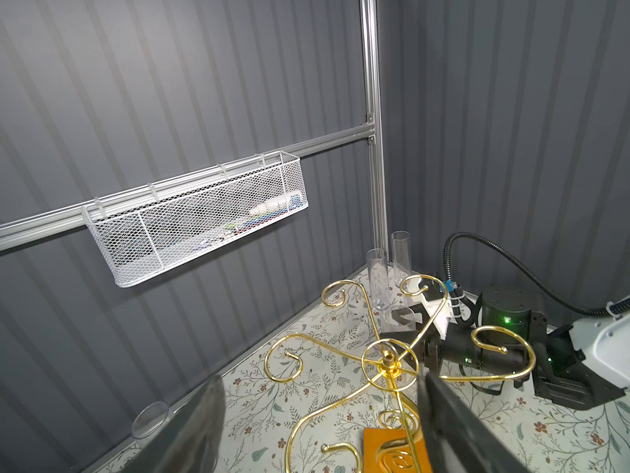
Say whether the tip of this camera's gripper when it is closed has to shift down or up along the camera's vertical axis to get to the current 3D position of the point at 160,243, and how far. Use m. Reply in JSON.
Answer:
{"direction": "up", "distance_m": 0.040}

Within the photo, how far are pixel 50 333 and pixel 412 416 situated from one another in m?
0.681

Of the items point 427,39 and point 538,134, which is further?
point 427,39

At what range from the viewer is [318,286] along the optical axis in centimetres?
90.6

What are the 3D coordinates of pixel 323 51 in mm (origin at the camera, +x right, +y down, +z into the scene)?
(22, -459, 702)

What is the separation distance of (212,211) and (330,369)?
44.0 centimetres

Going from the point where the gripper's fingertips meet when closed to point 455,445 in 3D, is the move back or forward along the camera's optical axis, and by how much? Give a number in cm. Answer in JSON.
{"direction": "back", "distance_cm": 2.8}

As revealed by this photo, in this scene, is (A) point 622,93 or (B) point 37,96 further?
(A) point 622,93

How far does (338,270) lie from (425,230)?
32.4cm

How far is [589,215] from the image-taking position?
1.807ft

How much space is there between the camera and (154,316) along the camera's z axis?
0.592m

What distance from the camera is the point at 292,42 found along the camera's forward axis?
2.111 ft

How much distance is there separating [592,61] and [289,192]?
2.016ft

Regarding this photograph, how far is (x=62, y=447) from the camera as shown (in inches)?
21.21

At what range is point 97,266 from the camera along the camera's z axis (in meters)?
0.507

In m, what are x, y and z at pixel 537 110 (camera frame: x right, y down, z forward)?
(0.476, -0.251, 0.555)

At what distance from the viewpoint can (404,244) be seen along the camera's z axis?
63.7cm

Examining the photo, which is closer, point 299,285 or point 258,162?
point 258,162

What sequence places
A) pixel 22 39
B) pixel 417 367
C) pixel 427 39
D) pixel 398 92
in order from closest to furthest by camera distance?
pixel 417 367, pixel 22 39, pixel 427 39, pixel 398 92

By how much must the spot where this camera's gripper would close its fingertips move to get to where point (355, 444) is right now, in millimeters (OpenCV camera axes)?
(75, 318, 407)

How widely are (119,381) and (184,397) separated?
0.161 meters

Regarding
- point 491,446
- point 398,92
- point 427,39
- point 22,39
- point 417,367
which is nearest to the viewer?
point 491,446

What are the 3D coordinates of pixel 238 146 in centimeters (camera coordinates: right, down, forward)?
(-17.7, -19.6, 62.1)

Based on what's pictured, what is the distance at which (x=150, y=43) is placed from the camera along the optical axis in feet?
1.563

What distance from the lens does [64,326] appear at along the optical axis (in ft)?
1.630

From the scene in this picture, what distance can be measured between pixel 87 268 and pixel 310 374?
50.5 cm

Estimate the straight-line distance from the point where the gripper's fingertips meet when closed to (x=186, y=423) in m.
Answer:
0.042
